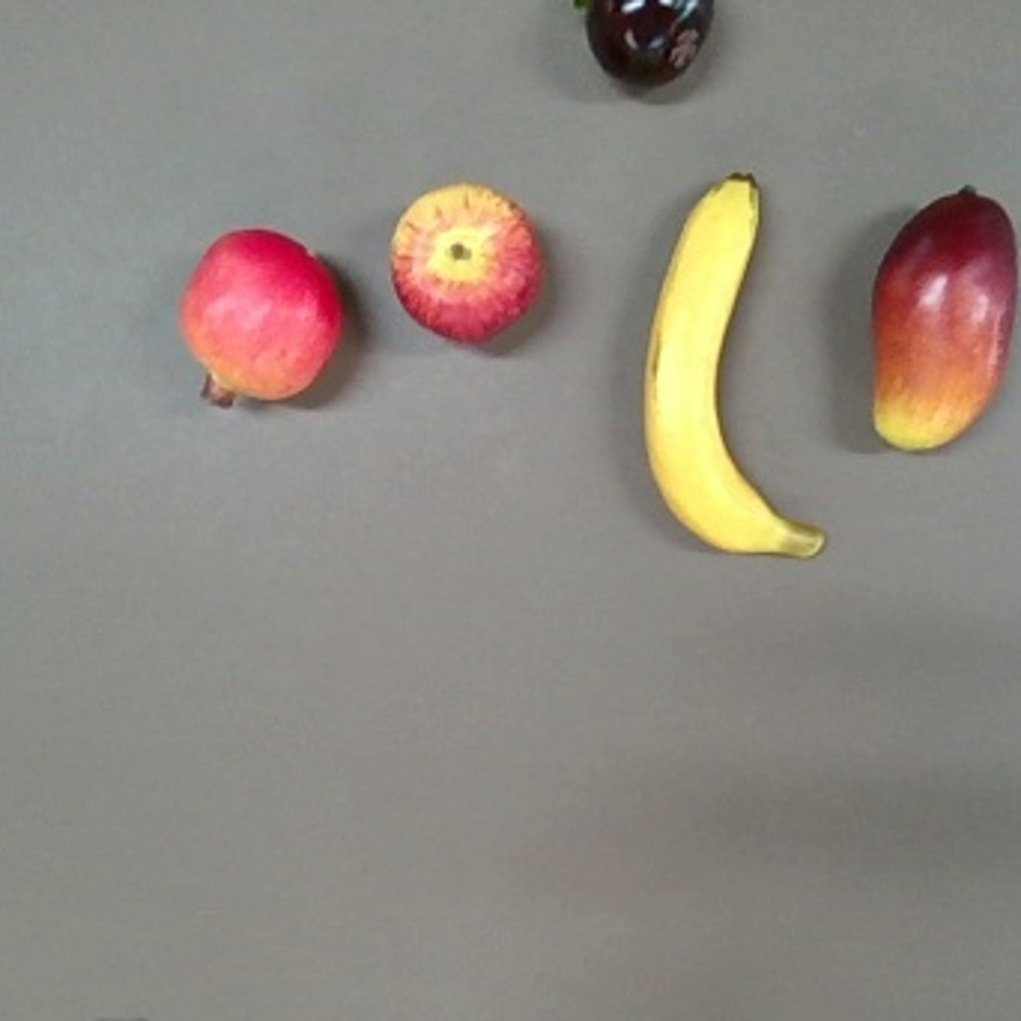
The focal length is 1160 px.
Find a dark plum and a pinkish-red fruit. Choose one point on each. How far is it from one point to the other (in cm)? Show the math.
Dark plum: pixel (652, 10), depth ≈ 52.8 cm
Pinkish-red fruit: pixel (261, 311), depth ≈ 53.8 cm
Offset in the image plane ≈ 22.7 cm
Depth offset = 53.8 - 52.8 = 1.0 cm
Distance = sqrt(offset in the image plane^2 + depth offset^2) = sqrt(22.7^2 + 1.0^2) = 22.7 cm
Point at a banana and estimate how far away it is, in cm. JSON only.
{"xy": [712, 497], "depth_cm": 58.0}
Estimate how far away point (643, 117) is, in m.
0.584
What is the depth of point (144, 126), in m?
0.591
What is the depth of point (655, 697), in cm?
63.2
